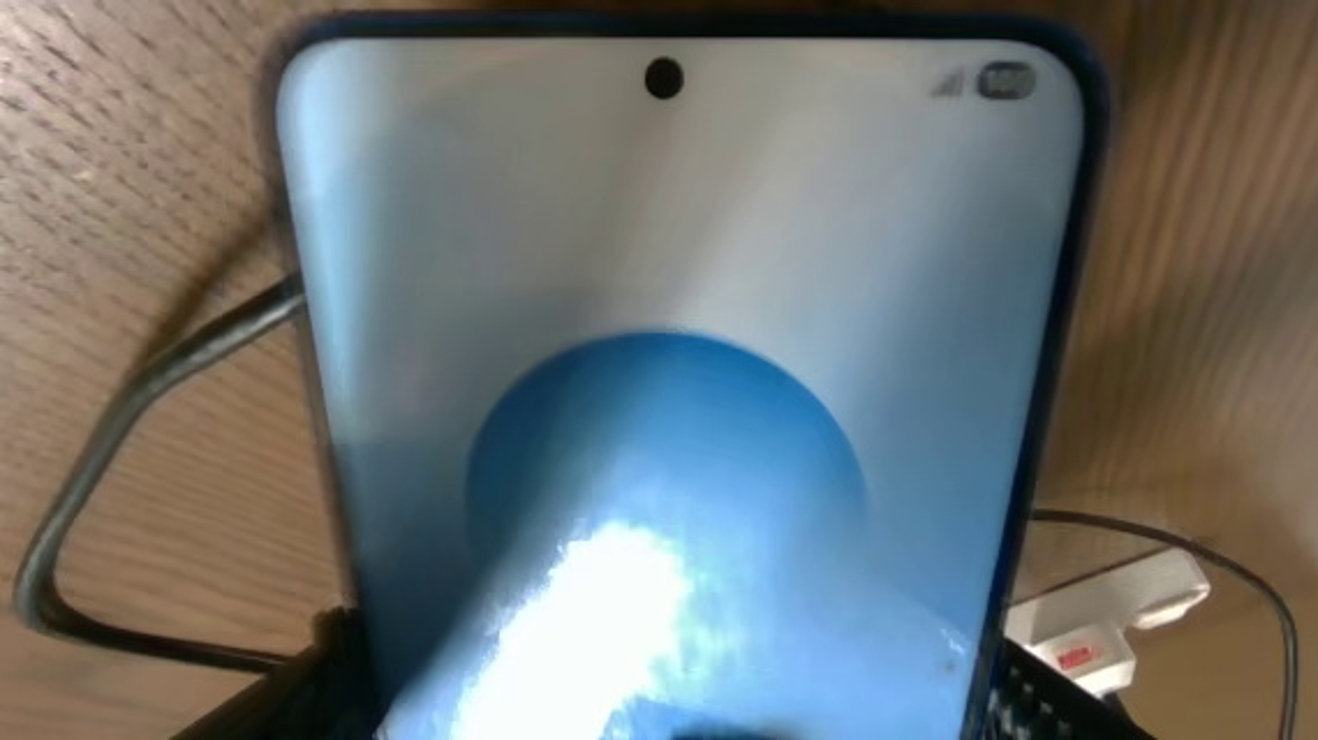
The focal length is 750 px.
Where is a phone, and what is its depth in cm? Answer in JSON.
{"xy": [690, 239], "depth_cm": 6.6}
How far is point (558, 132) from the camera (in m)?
0.062
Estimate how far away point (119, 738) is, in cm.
27.1
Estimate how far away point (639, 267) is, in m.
0.068
